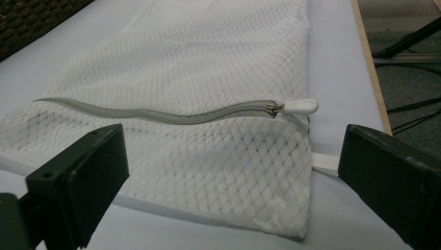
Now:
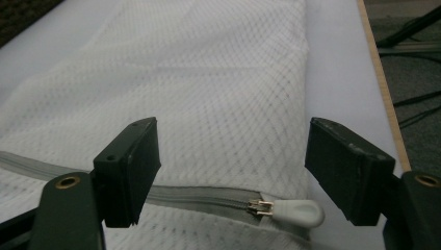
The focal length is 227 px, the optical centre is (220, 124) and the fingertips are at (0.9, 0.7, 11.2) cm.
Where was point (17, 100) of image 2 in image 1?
[73, 65]
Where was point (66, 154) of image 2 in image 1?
[117, 101]
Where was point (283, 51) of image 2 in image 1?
[289, 29]
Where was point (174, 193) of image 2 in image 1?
[209, 116]
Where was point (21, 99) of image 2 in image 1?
[77, 64]
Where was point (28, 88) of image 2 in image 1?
[81, 57]
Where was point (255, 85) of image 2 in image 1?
[267, 53]
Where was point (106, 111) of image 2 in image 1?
[148, 73]
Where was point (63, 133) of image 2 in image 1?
[113, 88]
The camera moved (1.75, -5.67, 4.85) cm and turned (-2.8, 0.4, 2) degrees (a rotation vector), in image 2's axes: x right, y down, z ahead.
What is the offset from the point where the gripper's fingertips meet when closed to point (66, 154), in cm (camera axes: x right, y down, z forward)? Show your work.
In image 1: (117, 101)
Lens distortion: small
Without the rotation = (117, 101) rotated by (2.8, -0.4, -2) degrees = (114, 93)
Shift in y = 93 - 154 = -61 px
Pixels from centre = 93 - 124 = -31 px
Depth = (focal length × move down - pixels from centre × move ahead) / shift = (227 × (-5.67) - (-31) × 4.85) / (-61) = (-1287.09 - (-150.35)) / (-61) = -1136.74 / (-61) = 18.6 cm
Right of the camera = (x - centre x) × depth / focal length = (66 - 220) × 18.6 / 227 = -12.6 cm
Down from the camera = (y - centre y) × depth / focal length = (154 - 124) × 18.6 / 227 = 2.5 cm
Offset = (right, down, depth) - fingertips = (-12.6, 2.5, 18.6) - (0.9, 0.7, 11.2) = (-13.5, 1.8, 7.4) cm
Between the fingers? no
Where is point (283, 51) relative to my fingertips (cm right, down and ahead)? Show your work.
In image 1: (289, 29)
Lens distortion: small
Without the rotation = (289, 29) rotated by (2.8, -0.4, -2) degrees = (285, 14)
Shift in y = 14 - 51 = -37 px
Pixels from centre = 14 - 124 = -110 px
Depth = (focal length × move down - pixels from centre × move ahead) / shift = (227 × (-5.67) - (-110) × 4.85) / (-37) = (-1287.09 - (-533.5)) / (-37) = -753.59 / (-37) = 20.4 cm
Right of the camera = (x - centre x) × depth / focal length = (283 - 220) × 20.4 / 227 = 5.7 cm
Down from the camera = (y - centre y) × depth / focal length = (51 - 124) × 20.4 / 227 = -6.6 cm
Offset = (right, down, depth) - fingertips = (5.7, -6.6, 20.4) - (0.9, 0.7, 11.2) = (4.8, -7.3, 9.2) cm
Between the fingers? no
